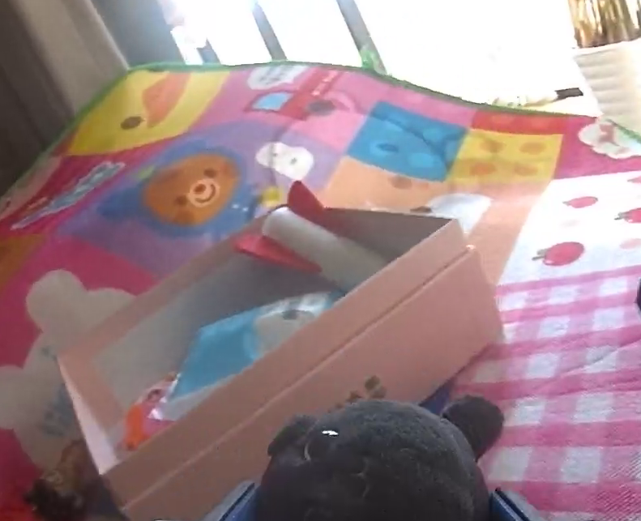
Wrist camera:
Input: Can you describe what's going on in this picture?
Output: An open container with a few items inside sits on a colorful mat printed with cartoon animals and checks. A dark, fuzzy object is in the foreground at the bottom. Bright light comes in from behind the mat.
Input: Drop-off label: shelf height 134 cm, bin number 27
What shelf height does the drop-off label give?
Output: 134 cm
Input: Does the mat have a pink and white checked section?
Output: Yes, on the right side.
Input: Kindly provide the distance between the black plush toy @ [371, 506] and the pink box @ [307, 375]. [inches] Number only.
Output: 5.3
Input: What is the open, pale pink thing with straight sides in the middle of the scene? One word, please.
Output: Box
